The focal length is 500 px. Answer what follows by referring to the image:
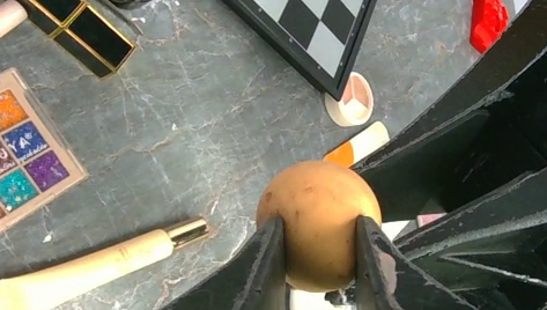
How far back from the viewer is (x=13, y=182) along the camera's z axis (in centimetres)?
28.2

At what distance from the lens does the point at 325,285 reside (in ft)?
0.446

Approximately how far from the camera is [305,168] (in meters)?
0.146

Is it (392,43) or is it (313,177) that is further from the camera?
(392,43)

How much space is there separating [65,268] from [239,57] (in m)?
0.197

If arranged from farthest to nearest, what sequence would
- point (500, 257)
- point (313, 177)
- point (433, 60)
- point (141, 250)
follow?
point (433, 60)
point (141, 250)
point (500, 257)
point (313, 177)

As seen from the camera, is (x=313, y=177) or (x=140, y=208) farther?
(x=140, y=208)

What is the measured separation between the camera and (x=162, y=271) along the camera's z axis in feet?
1.106

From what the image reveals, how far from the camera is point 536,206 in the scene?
0.139 metres

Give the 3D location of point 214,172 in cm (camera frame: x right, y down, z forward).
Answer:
(-4.2, 1.3, 37.0)

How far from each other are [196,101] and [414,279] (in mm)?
294

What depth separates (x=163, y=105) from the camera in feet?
1.147

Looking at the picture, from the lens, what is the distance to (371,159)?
173 millimetres

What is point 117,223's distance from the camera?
32.1cm

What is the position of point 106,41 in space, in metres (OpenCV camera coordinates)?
(-0.097, -0.067, 0.305)

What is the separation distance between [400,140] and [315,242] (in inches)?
2.35

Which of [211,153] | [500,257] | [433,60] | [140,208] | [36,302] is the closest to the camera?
[500,257]

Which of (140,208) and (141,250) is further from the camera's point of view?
(140,208)

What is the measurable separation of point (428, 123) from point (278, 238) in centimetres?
8.2

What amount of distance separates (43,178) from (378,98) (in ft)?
1.070

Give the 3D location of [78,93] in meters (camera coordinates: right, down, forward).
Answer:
(-0.117, -0.037, 0.314)

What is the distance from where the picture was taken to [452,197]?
20.2 cm

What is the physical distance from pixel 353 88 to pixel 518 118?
0.280 metres
